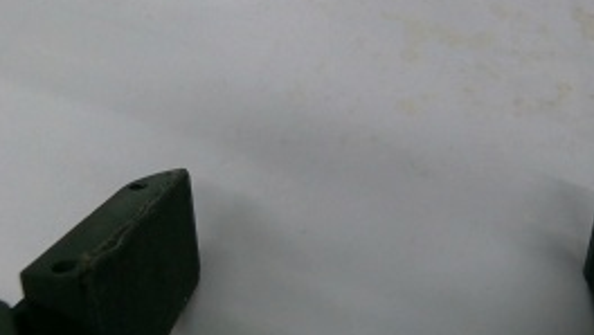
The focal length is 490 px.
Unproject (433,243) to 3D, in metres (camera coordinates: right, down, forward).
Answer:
(0.029, 0.016, 0.102)

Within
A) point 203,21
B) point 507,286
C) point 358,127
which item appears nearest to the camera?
point 507,286

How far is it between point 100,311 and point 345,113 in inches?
2.99

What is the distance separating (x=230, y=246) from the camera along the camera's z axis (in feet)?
0.348

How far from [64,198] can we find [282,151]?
50mm

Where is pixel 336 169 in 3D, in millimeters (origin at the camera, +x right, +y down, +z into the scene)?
(9, 1, 113)

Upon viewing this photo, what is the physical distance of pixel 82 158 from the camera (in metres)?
0.120

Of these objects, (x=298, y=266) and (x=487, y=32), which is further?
(x=487, y=32)

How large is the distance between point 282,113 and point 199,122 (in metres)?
0.020

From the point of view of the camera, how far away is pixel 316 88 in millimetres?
125

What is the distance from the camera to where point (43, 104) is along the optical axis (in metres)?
0.129

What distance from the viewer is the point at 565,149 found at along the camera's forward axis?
110mm

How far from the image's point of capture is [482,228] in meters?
0.103

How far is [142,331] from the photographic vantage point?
0.231 feet

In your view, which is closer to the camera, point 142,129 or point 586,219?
point 586,219

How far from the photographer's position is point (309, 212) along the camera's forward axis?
4.27 inches

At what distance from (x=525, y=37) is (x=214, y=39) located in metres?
0.084

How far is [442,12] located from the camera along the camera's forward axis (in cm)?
13.4

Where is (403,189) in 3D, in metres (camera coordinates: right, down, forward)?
(0.024, 0.005, 0.109)

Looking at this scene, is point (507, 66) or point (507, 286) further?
point (507, 66)

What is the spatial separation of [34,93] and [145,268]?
0.265 feet

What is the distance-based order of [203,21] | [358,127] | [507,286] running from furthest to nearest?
[203,21]
[358,127]
[507,286]

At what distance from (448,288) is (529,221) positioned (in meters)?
0.025
